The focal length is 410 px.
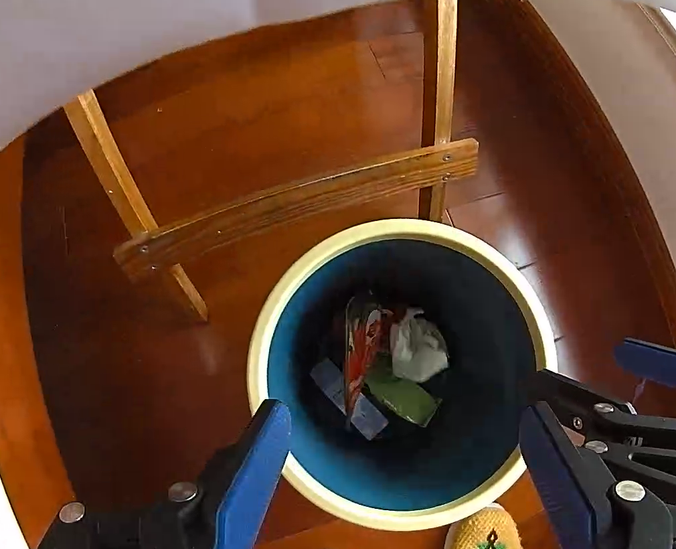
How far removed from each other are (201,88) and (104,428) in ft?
2.119

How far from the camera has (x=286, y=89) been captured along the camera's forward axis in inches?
28.93

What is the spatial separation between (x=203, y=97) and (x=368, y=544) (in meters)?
0.834

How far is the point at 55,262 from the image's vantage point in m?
0.644

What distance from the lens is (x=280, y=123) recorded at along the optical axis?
2.350 feet

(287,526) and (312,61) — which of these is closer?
(287,526)

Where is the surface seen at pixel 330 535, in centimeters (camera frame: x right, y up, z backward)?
(-2.2, -37.7, -51.5)

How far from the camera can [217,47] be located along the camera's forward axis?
76.4 cm

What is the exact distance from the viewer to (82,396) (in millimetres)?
583

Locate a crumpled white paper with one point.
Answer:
(419, 345)

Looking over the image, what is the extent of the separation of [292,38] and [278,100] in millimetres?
173

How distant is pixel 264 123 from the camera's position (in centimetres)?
71.6

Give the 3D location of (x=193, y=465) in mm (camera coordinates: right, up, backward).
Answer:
(-235, -290, -568)

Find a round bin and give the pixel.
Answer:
(312, 284)

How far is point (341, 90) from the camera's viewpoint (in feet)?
2.410

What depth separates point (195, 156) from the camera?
701 mm

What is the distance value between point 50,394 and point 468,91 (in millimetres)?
955

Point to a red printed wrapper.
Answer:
(363, 347)

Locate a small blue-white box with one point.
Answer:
(366,418)

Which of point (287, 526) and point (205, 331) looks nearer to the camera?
point (287, 526)
